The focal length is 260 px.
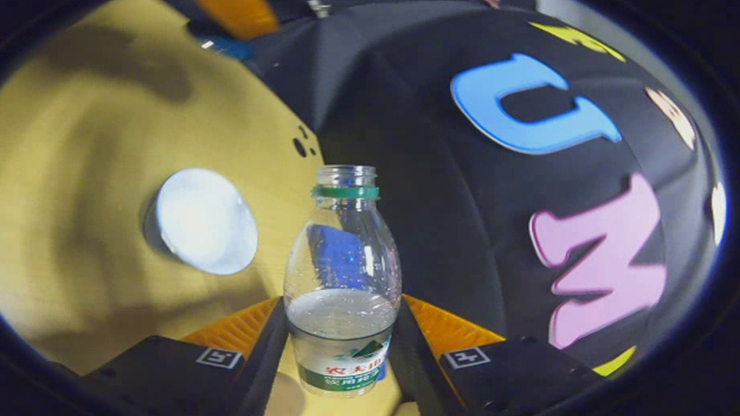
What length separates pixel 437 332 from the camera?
0.334 feet

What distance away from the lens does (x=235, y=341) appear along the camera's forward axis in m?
0.082

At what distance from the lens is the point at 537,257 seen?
0.452 meters

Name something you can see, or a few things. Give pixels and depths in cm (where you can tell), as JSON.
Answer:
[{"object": "bottle", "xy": [342, 288], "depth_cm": 11.1}, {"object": "teacup", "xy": [204, 221]}]

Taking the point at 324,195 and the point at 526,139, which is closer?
the point at 324,195

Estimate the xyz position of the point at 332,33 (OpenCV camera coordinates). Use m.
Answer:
(-0.081, -0.557, 0.584)

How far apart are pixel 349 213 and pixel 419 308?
0.067m

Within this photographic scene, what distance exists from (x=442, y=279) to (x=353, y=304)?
0.479 meters

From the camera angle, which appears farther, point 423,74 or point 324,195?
point 423,74

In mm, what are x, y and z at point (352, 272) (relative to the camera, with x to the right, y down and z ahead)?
(-7, 32, 112)

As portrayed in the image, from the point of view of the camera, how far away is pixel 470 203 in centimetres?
57.5

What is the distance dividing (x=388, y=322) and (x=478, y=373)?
6.0 centimetres

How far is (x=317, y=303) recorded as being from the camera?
0.360 ft

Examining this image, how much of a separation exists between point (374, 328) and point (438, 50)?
2.407 feet

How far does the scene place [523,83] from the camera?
21.20 inches

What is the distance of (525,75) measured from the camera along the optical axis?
0.536 meters

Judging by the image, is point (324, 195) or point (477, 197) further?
point (477, 197)

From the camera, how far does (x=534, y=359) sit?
0.213 feet
